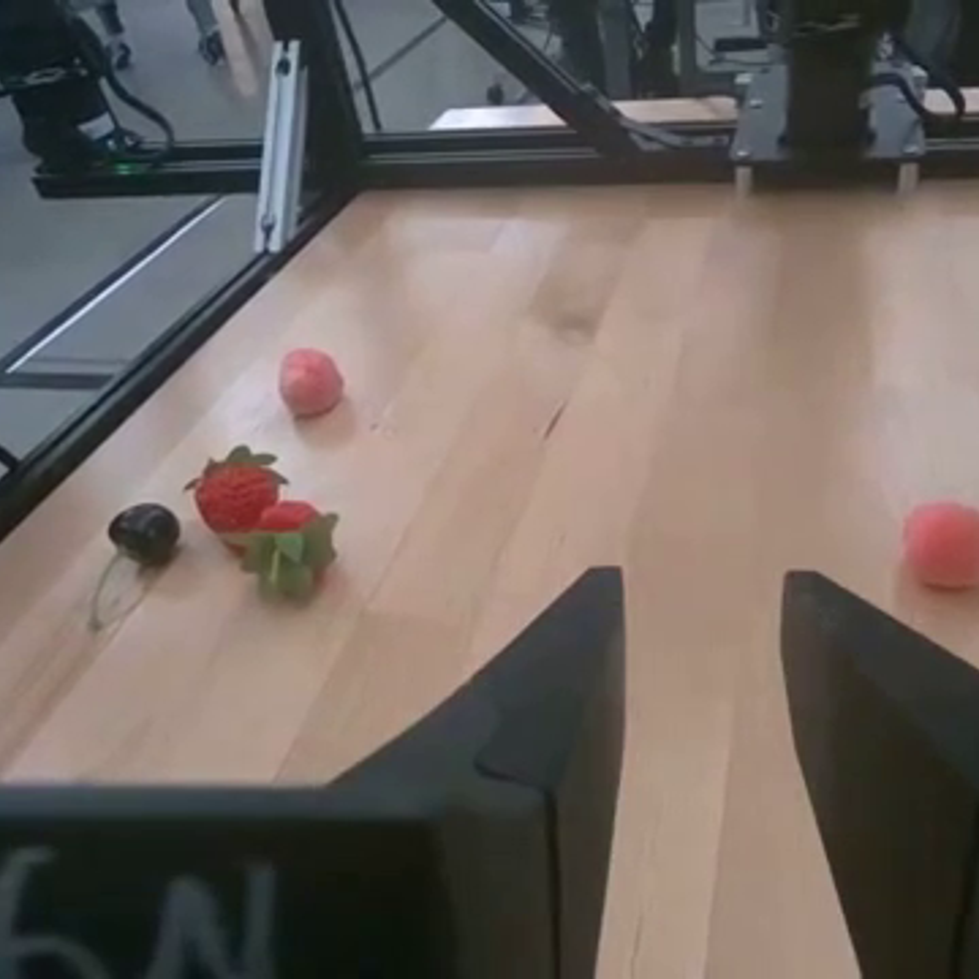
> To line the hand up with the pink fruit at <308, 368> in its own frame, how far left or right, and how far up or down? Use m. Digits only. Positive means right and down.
(-0.164, 0.042)
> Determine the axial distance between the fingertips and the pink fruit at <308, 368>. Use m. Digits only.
0.333
